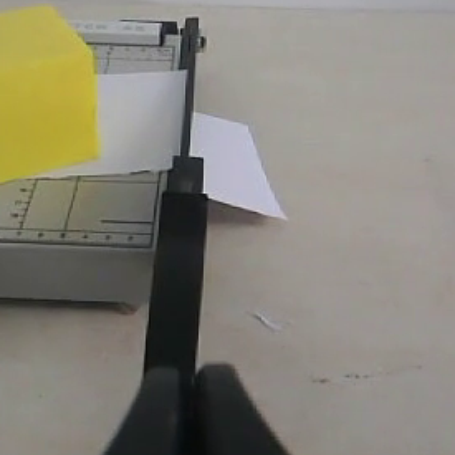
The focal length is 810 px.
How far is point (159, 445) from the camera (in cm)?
9.3
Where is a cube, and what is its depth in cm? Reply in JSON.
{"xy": [15, 67], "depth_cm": 36.6}
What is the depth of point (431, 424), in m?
0.333
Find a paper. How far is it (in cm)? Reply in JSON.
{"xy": [235, 179], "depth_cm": 44.6}
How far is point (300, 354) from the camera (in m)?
0.361
